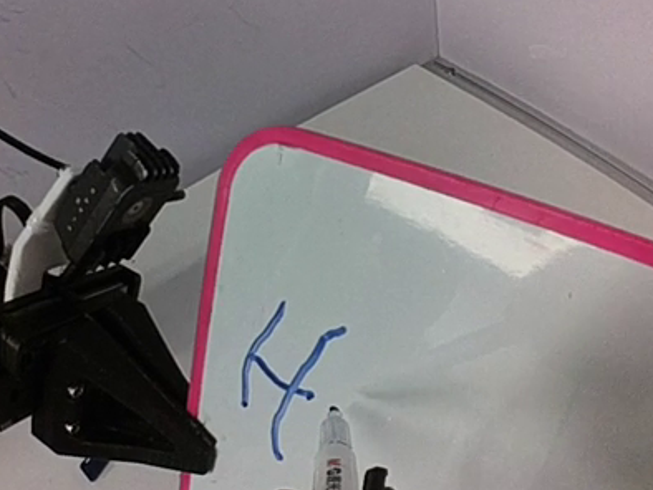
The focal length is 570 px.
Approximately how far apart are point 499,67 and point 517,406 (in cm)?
55.1

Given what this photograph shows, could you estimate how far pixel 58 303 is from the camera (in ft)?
0.74

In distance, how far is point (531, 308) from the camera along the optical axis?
149mm

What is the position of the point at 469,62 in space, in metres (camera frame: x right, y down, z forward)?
(0.177, -0.225, 0.664)

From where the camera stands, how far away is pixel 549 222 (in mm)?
140

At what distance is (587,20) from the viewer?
47.5cm

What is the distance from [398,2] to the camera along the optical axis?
24.42 inches

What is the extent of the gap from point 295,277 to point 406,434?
0.203 feet

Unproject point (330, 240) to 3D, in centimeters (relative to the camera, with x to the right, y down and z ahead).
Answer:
(0.1, -0.1, 17.5)

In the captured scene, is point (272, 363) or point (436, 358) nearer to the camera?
point (436, 358)

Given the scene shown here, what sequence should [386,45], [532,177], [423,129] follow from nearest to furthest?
[532,177] < [423,129] < [386,45]

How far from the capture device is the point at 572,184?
1.657ft

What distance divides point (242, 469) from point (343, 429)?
0.08 m

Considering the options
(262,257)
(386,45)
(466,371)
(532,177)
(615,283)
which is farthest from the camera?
(386,45)

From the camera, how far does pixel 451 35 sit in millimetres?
662

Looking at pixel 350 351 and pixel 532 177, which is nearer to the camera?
pixel 350 351

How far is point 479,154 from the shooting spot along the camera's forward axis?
55.2cm

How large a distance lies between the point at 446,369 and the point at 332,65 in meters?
0.52

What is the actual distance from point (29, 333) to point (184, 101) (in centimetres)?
39.5

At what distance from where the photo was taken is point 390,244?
16.6 centimetres

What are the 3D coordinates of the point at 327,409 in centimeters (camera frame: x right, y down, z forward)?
(0.0, 5.5, 18.5)

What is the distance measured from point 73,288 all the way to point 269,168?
0.12 meters

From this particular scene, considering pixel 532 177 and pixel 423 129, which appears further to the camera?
pixel 423 129
